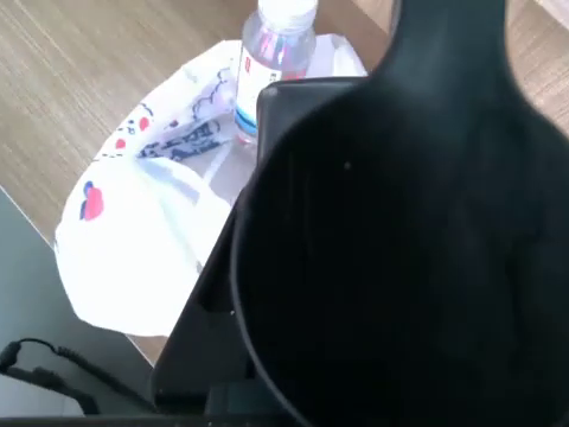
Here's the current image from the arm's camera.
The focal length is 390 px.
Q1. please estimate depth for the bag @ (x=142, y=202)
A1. Roughly 27.8 centimeters.

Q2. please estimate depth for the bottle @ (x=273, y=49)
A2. Roughly 31.4 centimeters.

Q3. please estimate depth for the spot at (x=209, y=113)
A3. Roughly 37.6 centimeters.

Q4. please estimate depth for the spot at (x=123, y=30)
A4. Roughly 43.2 centimeters.

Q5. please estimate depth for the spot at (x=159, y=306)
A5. Roughly 28.5 centimeters.

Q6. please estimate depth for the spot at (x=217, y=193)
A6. Roughly 29.4 centimeters.

